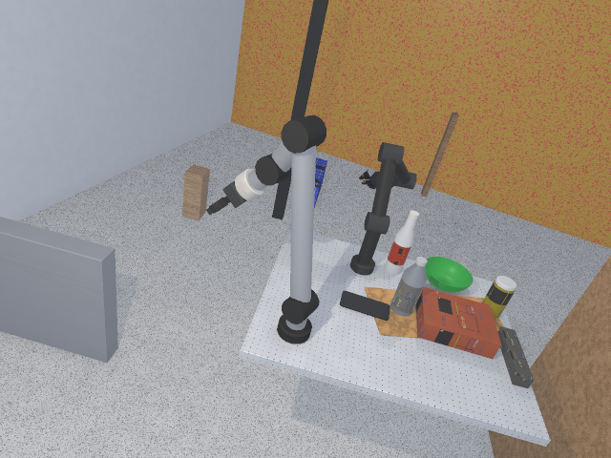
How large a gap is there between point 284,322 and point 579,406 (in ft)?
3.40

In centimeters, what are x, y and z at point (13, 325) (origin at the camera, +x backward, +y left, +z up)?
(-182.5, 124.9, -41.5)

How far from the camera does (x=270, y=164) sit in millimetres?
999

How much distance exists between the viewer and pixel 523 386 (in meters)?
1.18

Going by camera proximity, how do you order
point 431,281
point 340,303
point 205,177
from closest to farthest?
1. point 340,303
2. point 431,281
3. point 205,177

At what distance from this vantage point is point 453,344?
1.25 m

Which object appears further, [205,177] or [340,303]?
[205,177]

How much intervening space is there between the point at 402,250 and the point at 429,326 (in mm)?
299

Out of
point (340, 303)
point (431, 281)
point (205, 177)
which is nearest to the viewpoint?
point (340, 303)

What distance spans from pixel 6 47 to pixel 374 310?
216.5 cm

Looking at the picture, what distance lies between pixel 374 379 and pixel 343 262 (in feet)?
1.58

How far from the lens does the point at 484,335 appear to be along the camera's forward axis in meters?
1.24

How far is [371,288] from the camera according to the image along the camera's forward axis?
1.41 metres

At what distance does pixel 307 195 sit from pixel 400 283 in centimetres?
48.9

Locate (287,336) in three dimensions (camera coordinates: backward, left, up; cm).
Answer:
(-112.7, 4.6, -27.8)

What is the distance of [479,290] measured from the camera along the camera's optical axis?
5.024ft

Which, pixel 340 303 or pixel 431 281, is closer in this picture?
pixel 340 303

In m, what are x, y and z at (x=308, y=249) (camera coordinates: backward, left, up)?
(-1.033, -0.008, -0.048)

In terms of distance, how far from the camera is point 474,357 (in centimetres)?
124.4

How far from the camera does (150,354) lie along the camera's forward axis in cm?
193.1

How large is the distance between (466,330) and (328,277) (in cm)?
43.4

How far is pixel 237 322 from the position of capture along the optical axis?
2.20m
